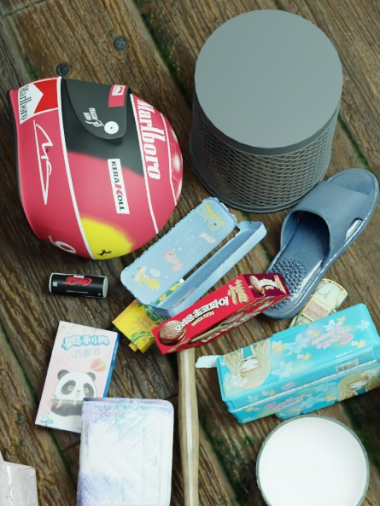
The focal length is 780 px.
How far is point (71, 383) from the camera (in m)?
1.11
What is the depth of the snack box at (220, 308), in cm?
106.8
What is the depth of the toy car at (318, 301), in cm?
114.0
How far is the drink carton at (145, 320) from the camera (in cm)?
114.3
